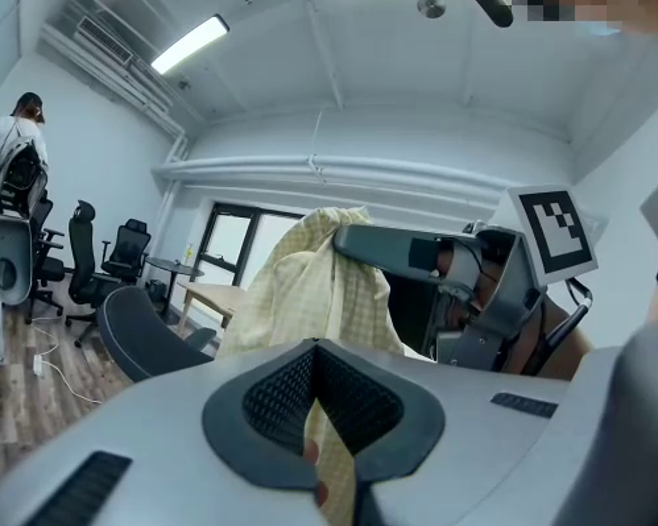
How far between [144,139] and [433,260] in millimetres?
4447

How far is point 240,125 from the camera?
272.5 centimetres

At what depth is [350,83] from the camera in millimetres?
1976

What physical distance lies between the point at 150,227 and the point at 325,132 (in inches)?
139.33

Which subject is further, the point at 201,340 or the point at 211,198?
the point at 211,198

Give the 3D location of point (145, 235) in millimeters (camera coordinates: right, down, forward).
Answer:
(-3028, -410, 2515)

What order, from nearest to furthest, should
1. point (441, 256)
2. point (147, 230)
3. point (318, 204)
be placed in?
point (441, 256), point (318, 204), point (147, 230)

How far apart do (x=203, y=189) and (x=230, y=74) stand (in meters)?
1.925

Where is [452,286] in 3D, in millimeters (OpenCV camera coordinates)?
(87, 17, 129)

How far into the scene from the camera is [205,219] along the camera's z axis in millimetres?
2982

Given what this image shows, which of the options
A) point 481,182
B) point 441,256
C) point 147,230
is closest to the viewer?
point 441,256

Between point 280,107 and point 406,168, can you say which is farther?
point 280,107

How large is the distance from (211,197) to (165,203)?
108.5 centimetres

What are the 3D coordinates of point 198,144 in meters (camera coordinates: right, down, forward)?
(-2.523, -2.296, 3.005)

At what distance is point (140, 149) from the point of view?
7.416ft

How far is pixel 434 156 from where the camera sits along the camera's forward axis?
6.015 feet

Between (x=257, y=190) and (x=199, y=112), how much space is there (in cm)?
247.8

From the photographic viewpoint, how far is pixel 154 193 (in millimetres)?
2786

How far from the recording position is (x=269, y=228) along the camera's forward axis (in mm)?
2778

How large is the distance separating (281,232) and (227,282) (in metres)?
1.160

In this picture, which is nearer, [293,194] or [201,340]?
[201,340]

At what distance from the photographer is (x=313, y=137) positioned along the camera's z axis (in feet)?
7.430

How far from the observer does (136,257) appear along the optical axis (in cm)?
241.1
